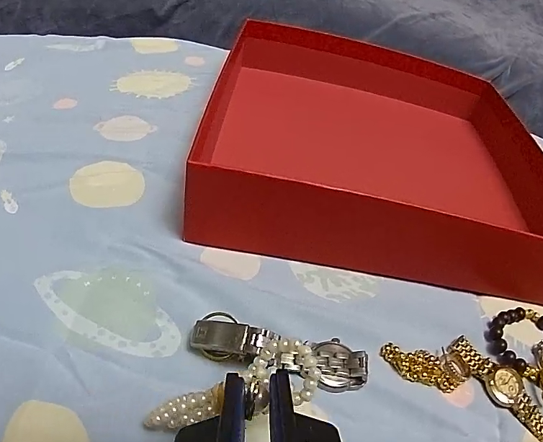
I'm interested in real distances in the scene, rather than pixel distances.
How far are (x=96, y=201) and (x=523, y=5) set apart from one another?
1286 millimetres

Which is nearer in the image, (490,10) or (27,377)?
(27,377)

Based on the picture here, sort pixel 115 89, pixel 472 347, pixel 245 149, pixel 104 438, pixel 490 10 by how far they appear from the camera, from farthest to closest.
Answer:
pixel 490 10
pixel 115 89
pixel 245 149
pixel 472 347
pixel 104 438

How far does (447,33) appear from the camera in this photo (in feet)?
2.609

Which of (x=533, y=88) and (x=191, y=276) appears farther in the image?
(x=533, y=88)

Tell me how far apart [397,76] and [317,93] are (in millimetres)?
81

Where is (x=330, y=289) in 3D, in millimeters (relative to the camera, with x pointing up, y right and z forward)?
(-34, 30, 219)

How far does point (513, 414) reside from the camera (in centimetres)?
18.1

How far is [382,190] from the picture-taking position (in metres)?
0.290

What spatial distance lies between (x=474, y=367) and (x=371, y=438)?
71mm

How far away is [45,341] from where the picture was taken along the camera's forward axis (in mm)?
166

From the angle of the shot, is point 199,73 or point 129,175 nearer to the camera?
point 129,175

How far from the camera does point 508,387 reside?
18.5cm

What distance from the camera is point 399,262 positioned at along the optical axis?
0.224 m

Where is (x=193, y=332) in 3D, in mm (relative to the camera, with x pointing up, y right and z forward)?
(-45, -32, 178)

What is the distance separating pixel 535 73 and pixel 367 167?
76.5cm

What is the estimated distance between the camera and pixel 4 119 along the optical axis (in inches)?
11.15

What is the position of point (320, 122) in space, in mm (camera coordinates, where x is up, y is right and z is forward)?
(77, 38, 344)

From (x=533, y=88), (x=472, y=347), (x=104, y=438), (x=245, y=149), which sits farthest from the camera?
(x=533, y=88)

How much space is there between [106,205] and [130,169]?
1.41 inches

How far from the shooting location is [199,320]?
179mm

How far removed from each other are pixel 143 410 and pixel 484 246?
0.589 ft

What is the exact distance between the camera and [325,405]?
6.73 inches
